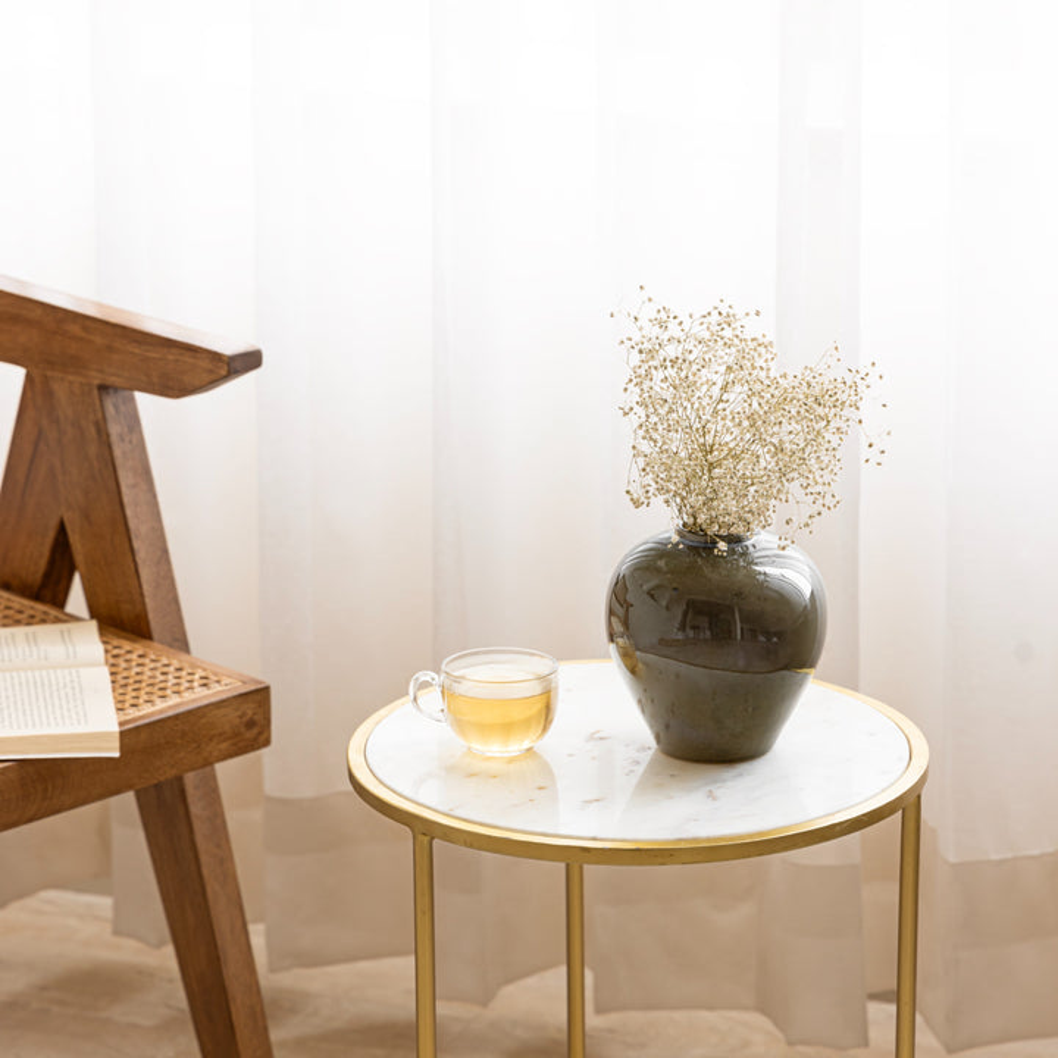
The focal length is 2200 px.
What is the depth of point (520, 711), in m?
1.614
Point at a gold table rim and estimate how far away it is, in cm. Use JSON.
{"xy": [638, 850], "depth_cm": 148.5}
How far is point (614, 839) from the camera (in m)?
1.496
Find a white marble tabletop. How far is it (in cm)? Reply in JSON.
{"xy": [635, 773], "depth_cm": 161.4}
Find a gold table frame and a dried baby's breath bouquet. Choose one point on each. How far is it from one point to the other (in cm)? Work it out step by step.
Gold table frame: at (644, 855), depth ≈ 148.4 cm
Dried baby's breath bouquet: at (732, 423), depth ≈ 159.8 cm
Gap in the image plane ≈ 30.5 cm
Depth gap = 159.8 − 148.4 = 11.4 cm
Straight-line distance = √(gap in the image plane² + depth gap²) = √(30.5² + 11.4²) = 32.6 cm
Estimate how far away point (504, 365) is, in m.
2.128
